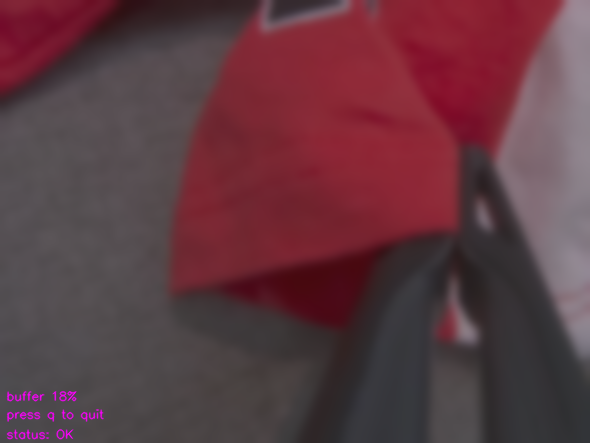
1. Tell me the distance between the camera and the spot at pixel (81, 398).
12 cm
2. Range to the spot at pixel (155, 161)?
13 cm
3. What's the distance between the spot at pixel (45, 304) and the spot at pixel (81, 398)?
2 cm
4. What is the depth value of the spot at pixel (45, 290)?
12 cm
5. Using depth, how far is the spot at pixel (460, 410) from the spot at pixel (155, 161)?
9 cm
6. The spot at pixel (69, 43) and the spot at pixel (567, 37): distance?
12 cm
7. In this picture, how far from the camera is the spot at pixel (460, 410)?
13 cm
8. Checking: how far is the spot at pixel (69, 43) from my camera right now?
13 cm
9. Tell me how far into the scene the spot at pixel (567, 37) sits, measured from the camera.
12 cm
